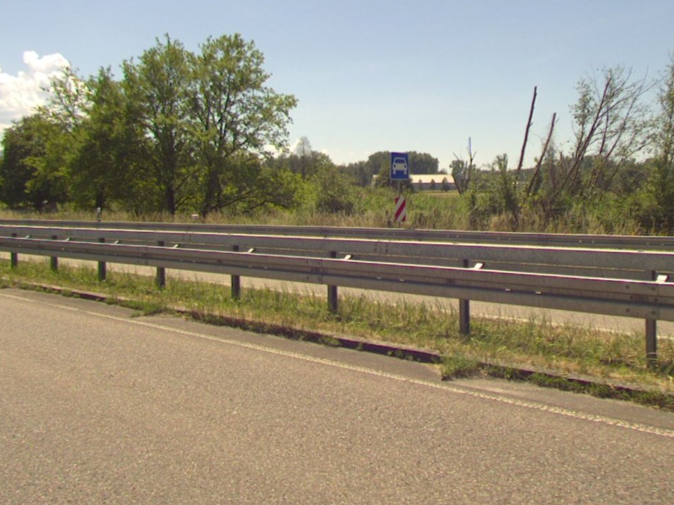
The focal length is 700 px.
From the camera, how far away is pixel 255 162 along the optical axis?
174 feet

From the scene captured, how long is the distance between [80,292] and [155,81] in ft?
116

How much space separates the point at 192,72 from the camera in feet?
161

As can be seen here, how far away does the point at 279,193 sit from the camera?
4495 cm

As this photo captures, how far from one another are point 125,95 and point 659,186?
1414 inches

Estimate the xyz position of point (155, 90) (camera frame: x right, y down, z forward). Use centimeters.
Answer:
(-1148, -1003, 4425)

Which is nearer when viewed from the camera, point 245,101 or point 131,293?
point 131,293

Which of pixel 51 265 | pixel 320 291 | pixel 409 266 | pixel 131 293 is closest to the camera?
pixel 409 266

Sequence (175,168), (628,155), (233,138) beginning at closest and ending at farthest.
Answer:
1. (628,155)
2. (175,168)
3. (233,138)

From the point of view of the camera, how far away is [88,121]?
178 ft

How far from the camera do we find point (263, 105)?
149 feet

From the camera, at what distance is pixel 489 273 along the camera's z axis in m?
6.70

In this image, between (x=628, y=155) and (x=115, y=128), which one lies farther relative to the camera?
(x=115, y=128)

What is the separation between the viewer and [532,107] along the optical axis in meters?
29.4

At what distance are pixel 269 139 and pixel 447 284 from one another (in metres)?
41.8

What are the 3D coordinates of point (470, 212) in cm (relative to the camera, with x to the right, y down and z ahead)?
(564, -165, 2900)

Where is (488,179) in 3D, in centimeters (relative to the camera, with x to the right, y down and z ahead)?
(692, -326, 3123)

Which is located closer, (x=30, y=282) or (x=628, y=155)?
(x=30, y=282)

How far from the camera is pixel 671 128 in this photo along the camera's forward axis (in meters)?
25.7

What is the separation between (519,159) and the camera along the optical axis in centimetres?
2970

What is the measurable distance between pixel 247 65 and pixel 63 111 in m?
18.3

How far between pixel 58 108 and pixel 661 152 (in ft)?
151

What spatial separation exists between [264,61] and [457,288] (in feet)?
139
